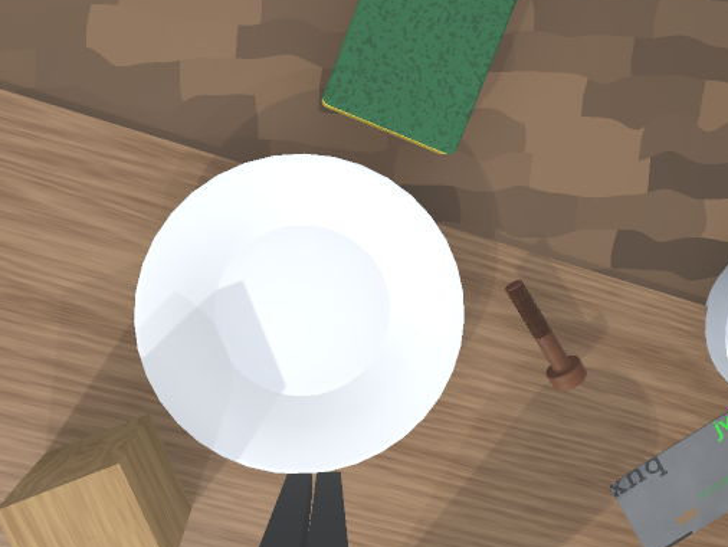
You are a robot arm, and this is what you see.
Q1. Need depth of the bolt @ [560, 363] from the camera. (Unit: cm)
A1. About 33.2 centimetres.

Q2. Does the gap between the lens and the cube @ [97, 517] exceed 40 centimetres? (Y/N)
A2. N.

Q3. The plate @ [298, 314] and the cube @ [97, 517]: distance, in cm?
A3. 12.5 centimetres or so.

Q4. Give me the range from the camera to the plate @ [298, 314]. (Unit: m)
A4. I'd estimate 0.325 metres.

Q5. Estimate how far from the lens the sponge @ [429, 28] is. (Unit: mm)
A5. About 291 millimetres from the camera.

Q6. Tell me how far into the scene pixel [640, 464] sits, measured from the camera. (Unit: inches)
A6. 14.2 inches.

